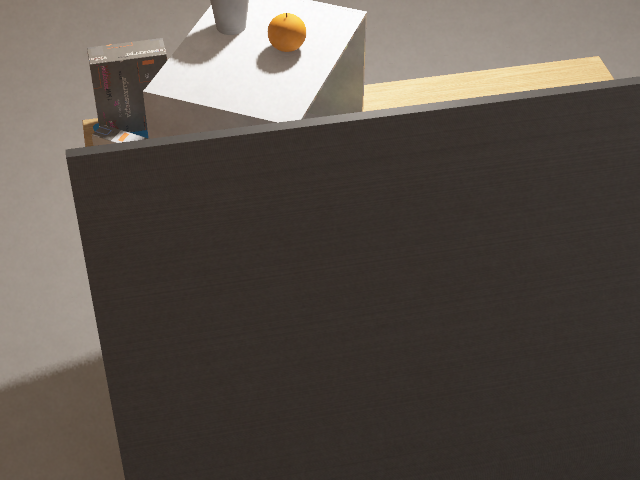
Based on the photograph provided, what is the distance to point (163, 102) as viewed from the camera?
7.636ft

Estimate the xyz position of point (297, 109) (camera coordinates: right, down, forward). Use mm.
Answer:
(-43, -249, 2288)

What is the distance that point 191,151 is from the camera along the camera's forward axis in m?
1.92

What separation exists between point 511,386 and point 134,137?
981mm

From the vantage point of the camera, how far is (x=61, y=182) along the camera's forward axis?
3.70 m

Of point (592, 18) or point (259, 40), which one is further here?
point (592, 18)

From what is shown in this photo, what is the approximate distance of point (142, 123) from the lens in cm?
271.2

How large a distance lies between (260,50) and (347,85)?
30.5 centimetres

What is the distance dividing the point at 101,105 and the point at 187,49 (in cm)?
32.1

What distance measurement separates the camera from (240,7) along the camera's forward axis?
242.1 centimetres

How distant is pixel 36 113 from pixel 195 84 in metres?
1.75

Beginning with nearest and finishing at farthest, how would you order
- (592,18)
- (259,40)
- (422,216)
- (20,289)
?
(422,216) < (259,40) < (20,289) < (592,18)

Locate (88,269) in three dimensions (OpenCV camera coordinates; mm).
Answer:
(-395, 50, 2046)

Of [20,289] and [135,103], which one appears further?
[20,289]

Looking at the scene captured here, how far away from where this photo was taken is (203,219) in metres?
2.02

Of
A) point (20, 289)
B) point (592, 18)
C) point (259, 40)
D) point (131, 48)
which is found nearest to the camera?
point (259, 40)

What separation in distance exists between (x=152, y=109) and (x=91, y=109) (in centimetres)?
168.5

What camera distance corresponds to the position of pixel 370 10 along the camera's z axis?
4.41m

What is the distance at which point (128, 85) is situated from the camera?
2633mm

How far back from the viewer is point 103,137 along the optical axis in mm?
2650

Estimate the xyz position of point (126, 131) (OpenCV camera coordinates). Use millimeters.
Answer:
(-438, -246, 2716)

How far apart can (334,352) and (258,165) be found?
1.689ft
